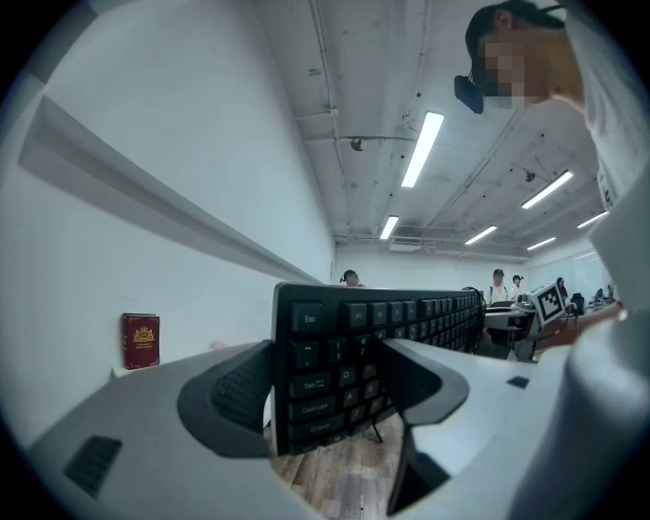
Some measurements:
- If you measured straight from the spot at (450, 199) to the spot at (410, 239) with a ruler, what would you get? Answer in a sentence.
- As the crow flies, the spot at (450, 199) to the spot at (410, 239) is 1.56 m.
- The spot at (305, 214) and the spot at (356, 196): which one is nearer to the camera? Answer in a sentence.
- Of the spot at (356, 196) and the spot at (305, 214), the one nearer the lens is the spot at (305, 214).
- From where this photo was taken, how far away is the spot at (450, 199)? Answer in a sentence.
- By my estimate, the spot at (450, 199) is 2.79 m from the camera.
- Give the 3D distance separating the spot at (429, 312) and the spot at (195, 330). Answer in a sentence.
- The estimated distance from the spot at (195, 330) to the spot at (429, 312) is 1.03 m.
